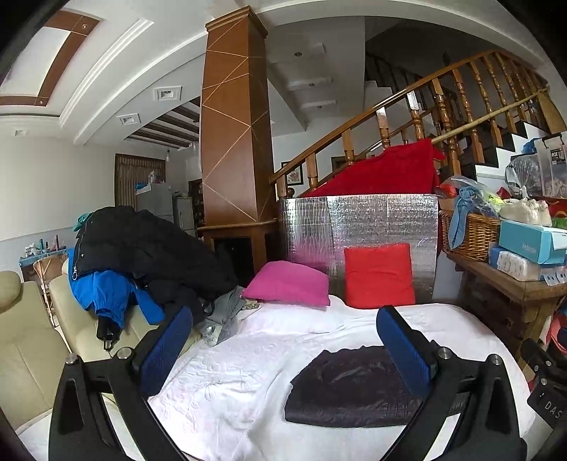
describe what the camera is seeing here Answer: A cluttered high-ceilinged room with a white-covered bed or mattress, pillows, jackets piled on a cream sofa, a wooden column and stairs, with black and blue gripper fingers in the foreground.
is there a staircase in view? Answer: Yes, upper right.
depth from camera for point [276, 194] Answer: 56.9 in
How far from the pink cushion at [289, 283] is the bed cover at [227, 382]? Answer: 20.8 in
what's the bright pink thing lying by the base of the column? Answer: It's a pink pillow.
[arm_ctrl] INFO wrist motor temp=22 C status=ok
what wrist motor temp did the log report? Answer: The log reported a wrist motor temp of 22 C.
